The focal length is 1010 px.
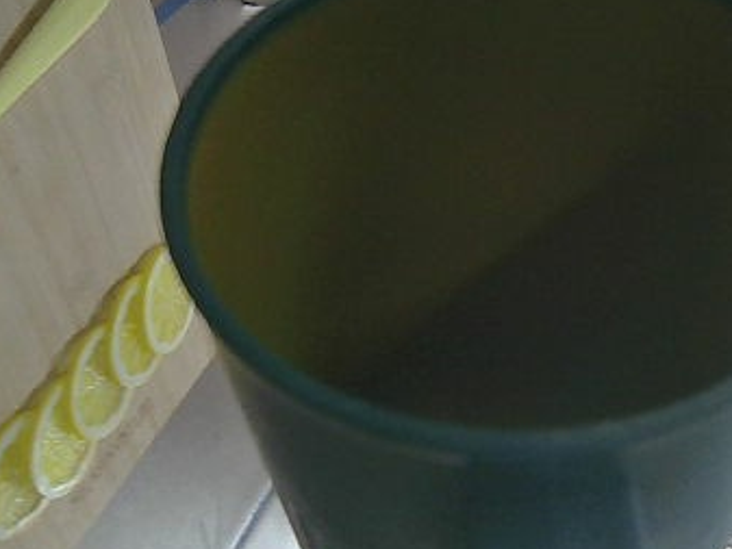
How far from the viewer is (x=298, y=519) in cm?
13.6

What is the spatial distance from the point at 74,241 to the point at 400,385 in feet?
1.027

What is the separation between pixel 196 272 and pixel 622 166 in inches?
2.85

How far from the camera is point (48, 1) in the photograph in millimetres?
417

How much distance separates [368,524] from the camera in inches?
4.56

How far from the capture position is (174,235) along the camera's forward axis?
11.9cm

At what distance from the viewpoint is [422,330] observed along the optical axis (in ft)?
0.606

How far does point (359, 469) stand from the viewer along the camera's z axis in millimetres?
105

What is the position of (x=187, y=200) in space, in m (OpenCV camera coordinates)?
(-0.021, -0.009, 0.125)

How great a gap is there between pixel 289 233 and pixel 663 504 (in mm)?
74

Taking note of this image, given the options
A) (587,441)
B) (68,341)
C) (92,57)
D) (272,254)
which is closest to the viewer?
(587,441)

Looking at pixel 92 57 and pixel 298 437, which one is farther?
pixel 92 57

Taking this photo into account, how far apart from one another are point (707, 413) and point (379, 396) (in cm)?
10.1

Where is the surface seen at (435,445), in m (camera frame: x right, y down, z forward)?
(0.007, 0.016, 0.096)

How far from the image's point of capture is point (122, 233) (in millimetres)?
501

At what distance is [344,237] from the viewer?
0.545 feet

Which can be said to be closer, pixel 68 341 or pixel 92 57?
pixel 92 57

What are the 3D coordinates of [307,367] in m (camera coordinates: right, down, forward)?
(-0.010, 0.016, 0.175)

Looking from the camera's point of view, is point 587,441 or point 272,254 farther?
point 272,254

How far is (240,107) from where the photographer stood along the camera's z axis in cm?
13.7

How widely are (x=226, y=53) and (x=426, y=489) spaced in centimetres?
6.3

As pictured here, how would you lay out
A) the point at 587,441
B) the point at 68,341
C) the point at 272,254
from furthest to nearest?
the point at 68,341 → the point at 272,254 → the point at 587,441

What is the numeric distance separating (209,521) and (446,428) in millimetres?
628
